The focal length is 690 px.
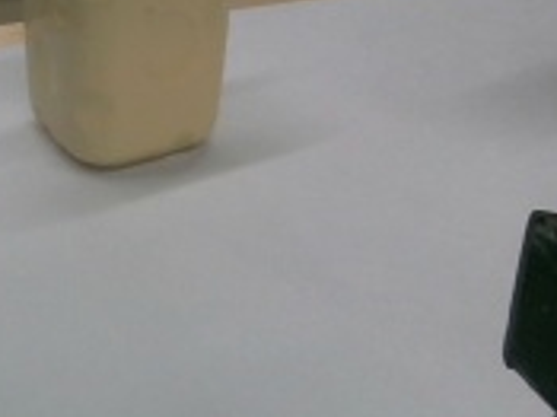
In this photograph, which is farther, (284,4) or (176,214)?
(284,4)

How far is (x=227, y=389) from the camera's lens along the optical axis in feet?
0.74

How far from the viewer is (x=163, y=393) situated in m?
0.22

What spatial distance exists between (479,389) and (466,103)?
23.9 cm

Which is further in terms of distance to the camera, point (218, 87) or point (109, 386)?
point (218, 87)

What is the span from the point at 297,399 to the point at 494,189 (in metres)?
0.18

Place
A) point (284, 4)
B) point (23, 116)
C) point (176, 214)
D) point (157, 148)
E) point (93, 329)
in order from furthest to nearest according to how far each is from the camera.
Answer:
point (284, 4), point (23, 116), point (157, 148), point (176, 214), point (93, 329)

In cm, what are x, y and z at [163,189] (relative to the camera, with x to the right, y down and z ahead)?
(-5.4, -0.9, 32.1)

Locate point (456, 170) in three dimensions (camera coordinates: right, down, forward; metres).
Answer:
(0.086, -0.019, 0.374)

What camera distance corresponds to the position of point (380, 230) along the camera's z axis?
318 millimetres

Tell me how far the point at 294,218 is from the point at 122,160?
84 mm

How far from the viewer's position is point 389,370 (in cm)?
24.8

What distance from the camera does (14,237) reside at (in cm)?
27.4

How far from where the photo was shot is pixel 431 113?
0.43 meters

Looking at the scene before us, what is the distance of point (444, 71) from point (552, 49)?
0.341ft

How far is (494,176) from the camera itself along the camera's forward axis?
1.222ft

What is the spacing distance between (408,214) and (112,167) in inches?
5.43

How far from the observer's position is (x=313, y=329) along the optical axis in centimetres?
25.8

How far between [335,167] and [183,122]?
0.264 feet

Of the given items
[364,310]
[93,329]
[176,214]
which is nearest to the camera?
[93,329]

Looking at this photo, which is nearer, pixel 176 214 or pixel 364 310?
pixel 364 310

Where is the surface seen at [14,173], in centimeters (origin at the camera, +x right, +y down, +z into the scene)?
(-12.6, -1.7, 31.4)

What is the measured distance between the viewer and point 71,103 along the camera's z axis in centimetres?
30.6
